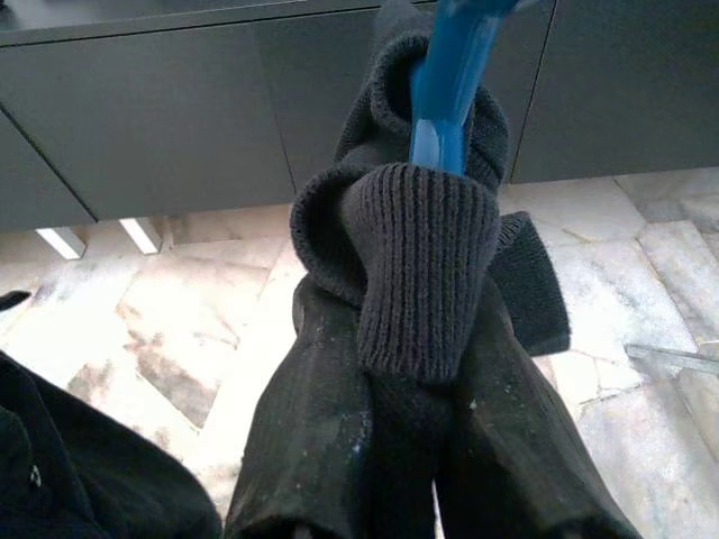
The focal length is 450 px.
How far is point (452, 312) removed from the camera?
0.06m

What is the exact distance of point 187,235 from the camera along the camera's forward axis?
102.4cm

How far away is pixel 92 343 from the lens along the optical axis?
88.6cm

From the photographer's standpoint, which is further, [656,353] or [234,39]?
[656,353]

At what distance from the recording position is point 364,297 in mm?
71

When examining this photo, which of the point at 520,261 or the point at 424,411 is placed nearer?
the point at 424,411

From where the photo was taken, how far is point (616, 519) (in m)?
0.06

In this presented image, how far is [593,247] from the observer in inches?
36.67

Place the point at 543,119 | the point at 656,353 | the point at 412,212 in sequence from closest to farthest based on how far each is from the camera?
the point at 412,212 → the point at 543,119 → the point at 656,353

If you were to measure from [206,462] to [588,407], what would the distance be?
644mm

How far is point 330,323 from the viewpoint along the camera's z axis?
0.229 ft

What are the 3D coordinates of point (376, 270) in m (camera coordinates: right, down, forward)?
(0.002, 0.000, 0.062)

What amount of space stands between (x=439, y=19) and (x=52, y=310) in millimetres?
1099

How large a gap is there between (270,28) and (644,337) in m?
0.80

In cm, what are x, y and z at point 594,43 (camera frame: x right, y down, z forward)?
(29.8, -28.7, 56.6)

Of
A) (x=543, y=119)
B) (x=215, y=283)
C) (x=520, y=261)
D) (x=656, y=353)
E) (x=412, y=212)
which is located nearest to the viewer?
(x=412, y=212)

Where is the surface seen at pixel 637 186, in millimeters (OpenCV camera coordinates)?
(628, -187, 1011)

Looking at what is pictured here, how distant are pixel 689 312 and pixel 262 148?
0.82m

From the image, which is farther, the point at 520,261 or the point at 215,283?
the point at 215,283

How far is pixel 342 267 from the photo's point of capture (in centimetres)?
7.3

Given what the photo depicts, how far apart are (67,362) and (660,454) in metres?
1.05

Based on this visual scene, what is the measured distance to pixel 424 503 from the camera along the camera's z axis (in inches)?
2.48

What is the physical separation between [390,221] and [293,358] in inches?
0.99
